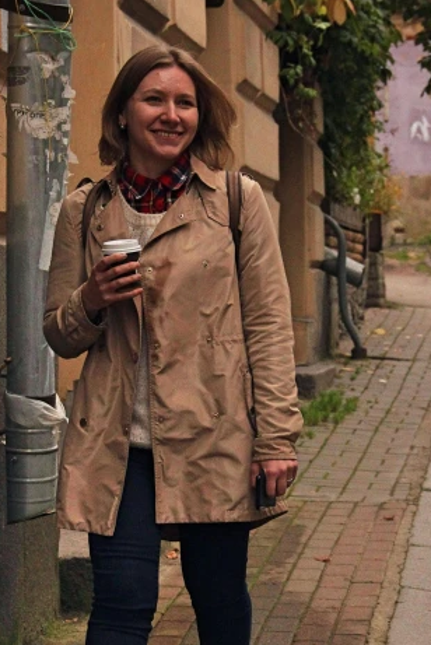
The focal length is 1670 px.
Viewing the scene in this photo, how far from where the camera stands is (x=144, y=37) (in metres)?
7.46

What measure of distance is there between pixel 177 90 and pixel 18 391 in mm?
1335

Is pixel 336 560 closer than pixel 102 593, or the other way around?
pixel 102 593

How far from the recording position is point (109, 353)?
4056 mm

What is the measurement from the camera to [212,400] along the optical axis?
13.2 feet

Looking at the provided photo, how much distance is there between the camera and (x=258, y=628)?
5.77 m

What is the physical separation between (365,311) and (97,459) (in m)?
13.3

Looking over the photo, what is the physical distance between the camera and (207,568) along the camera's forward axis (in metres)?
4.15

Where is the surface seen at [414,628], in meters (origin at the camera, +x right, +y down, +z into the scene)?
(0.69, 1.07, 5.75)

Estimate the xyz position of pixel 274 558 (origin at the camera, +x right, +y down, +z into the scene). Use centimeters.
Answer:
(24, 97, 682)

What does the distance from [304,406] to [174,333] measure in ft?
22.9

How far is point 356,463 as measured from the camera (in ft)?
29.8

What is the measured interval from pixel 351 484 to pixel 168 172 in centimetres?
453

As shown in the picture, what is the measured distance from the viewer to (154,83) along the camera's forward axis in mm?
4106

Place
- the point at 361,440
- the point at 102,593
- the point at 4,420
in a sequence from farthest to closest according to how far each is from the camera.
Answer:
the point at 361,440 → the point at 4,420 → the point at 102,593

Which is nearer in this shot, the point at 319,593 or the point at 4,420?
the point at 4,420

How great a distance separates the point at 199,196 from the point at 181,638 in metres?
2.06

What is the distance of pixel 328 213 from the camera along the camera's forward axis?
555 inches

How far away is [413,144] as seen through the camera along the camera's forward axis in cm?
2616

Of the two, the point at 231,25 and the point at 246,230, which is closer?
the point at 246,230

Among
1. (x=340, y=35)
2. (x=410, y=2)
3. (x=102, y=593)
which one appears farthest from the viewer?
(x=410, y=2)

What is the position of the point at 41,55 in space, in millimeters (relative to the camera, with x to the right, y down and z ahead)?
(-520, -797, 5019)

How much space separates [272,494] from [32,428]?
1239 millimetres
